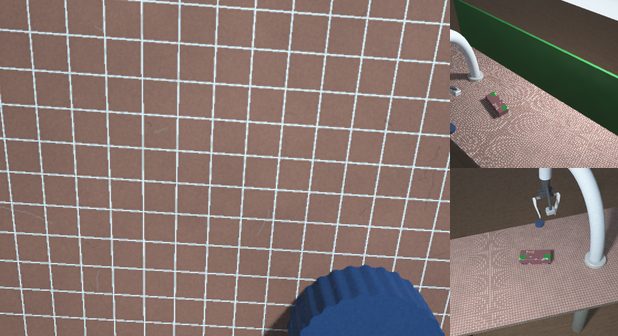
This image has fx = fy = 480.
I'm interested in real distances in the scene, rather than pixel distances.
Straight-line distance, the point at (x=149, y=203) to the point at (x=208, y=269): 1.2 inches.
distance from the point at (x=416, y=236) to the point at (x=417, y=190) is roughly 0.6 inches
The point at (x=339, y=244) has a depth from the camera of 6.0 inches.
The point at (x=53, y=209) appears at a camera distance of 6.1 inches.
